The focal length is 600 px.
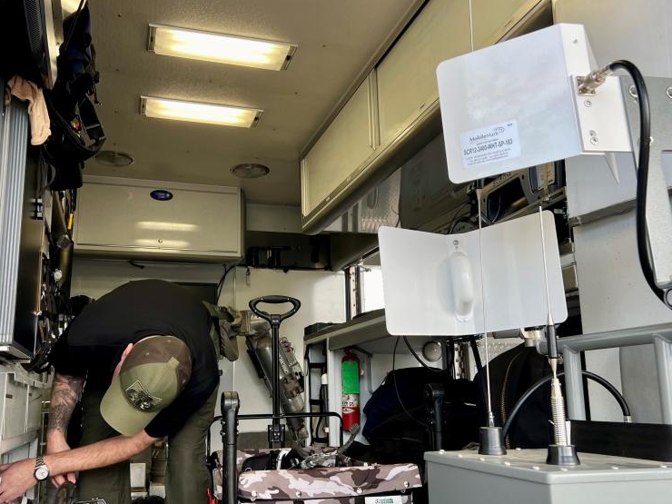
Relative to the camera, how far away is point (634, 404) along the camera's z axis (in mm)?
1190

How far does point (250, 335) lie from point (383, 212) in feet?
4.34

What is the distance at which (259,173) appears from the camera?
14.5ft

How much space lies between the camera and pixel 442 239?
1.30m

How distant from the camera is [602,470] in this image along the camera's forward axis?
2.31 feet

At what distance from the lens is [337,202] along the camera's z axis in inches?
137

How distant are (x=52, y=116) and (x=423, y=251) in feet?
3.62

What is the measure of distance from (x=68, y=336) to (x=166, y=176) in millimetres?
2419

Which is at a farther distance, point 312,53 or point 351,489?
point 312,53

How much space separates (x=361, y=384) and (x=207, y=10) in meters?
2.02

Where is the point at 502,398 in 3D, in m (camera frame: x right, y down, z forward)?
(0.48, 0.42, 1.71)

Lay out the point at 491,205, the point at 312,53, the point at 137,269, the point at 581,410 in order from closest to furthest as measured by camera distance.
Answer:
the point at 581,410 < the point at 491,205 < the point at 312,53 < the point at 137,269

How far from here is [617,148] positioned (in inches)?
36.8

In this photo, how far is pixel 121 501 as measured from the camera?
237 cm

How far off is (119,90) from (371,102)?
53.4 inches

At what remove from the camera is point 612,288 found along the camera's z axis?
130cm

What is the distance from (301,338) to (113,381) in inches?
115

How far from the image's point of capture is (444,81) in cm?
105

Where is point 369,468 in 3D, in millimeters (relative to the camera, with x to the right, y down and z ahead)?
(95, 621, 1694)

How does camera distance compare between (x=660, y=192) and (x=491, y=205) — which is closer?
(x=660, y=192)

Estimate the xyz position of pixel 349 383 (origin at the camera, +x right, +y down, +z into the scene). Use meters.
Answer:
(0.07, 0.73, 3.28)

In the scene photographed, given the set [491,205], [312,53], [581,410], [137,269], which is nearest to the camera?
[581,410]
